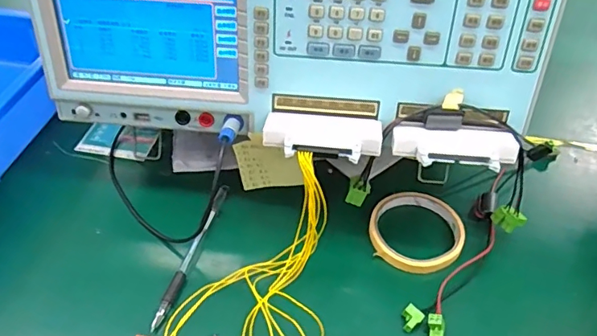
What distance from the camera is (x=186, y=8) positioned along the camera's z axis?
0.399 m

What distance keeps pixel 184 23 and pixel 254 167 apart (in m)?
0.146

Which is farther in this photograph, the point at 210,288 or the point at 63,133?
the point at 63,133

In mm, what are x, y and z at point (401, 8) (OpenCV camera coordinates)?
(77, -121, 376)

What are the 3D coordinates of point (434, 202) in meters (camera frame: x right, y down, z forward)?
(0.135, 0.035, 0.495)

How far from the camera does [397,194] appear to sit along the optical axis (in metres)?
0.503

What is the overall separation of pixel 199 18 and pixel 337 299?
26.2cm

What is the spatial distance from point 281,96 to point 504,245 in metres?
0.256

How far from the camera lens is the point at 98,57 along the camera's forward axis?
43.1 centimetres

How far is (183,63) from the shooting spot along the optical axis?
42.3cm

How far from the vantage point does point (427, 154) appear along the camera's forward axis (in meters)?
0.388

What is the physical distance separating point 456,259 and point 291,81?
8.59 inches

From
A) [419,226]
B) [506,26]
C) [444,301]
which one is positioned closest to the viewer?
[506,26]

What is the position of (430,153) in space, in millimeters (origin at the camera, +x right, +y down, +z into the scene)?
(103, -12, 389)

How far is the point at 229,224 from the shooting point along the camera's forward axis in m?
0.492

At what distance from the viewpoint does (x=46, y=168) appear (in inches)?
21.08

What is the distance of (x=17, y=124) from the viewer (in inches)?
20.44

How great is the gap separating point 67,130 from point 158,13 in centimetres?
23.9

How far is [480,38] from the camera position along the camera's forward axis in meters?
0.379

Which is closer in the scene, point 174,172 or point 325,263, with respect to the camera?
point 325,263

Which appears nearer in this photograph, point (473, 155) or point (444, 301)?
point (473, 155)

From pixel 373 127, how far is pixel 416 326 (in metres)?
0.168

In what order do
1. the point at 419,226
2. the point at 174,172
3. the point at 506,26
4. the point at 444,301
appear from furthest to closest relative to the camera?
1. the point at 174,172
2. the point at 419,226
3. the point at 444,301
4. the point at 506,26
